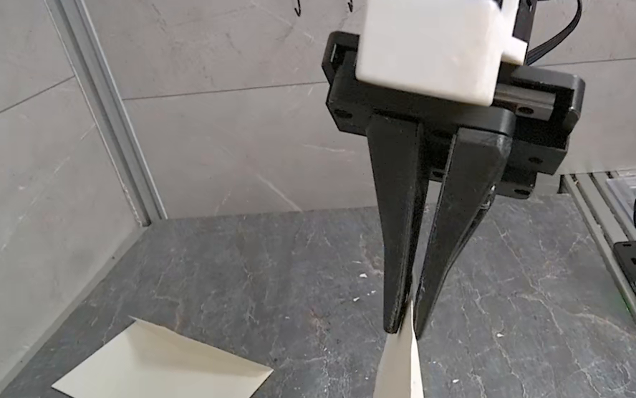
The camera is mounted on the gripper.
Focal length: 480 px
What distance is the surface at <319, 17> from the camera at? (Unit: centimeters) Just the number.
75.0
From the camera's viewpoint, is the cream-white rectangular paper envelope at <163, 384> closer in than the surface at <112, 130>? Write 1 for yes and 0 for no.
1
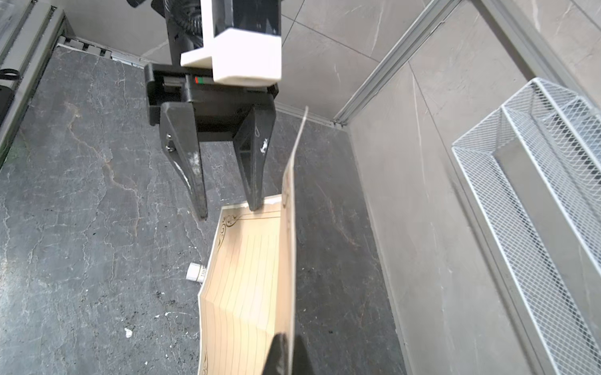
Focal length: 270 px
What distance is the letter at <246, 286> from the camera at? (Unit: centimeters) Just the number.
21.8
From the camera's viewpoint, is the surface at <184, 356> closer in than the surface at <368, 354>? Write 1 for yes and 0 for no.
1
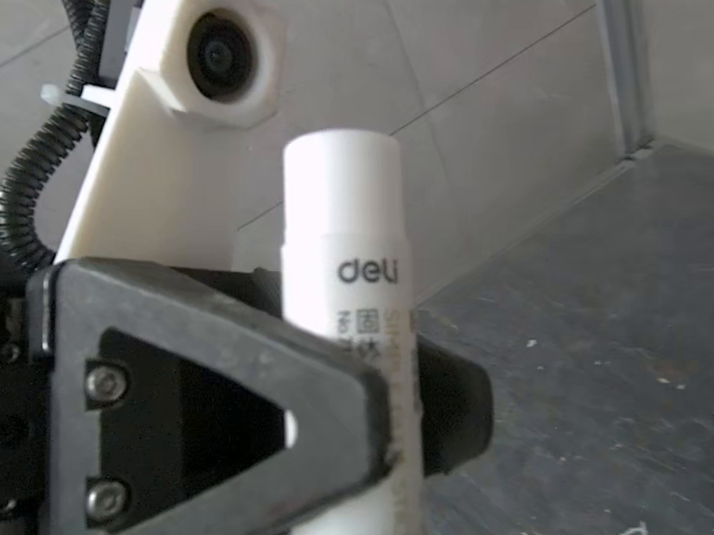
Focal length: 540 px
What distance is the surface at <305, 276> from the camera at? (Unit: centimeters) Just the number.
9.6
From the camera's viewpoint, is the surface at <668, 503> closer in than the tube at <353, 262>? Write 1 for yes and 0 for no.
0
